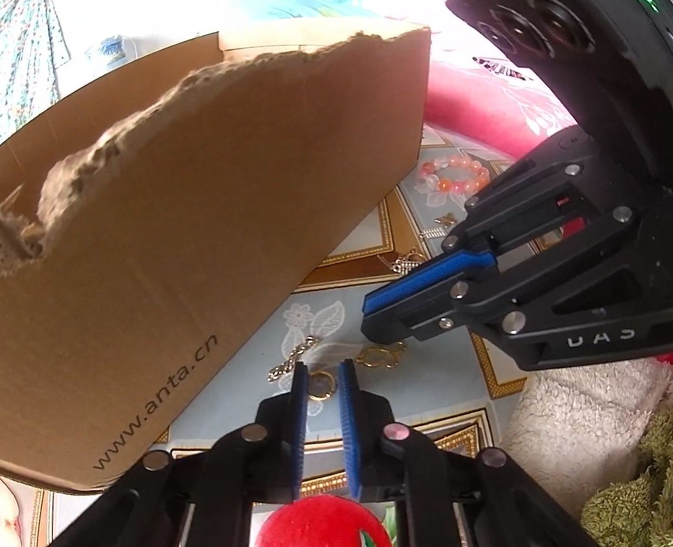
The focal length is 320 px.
1. Locate a gold charm with one point. Format: JSON
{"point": [382, 356]}
2. Where in the image do you see a torn brown cardboard box, and how far from the camera (in mm)? Format: JSON
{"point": [174, 219], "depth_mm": 76}
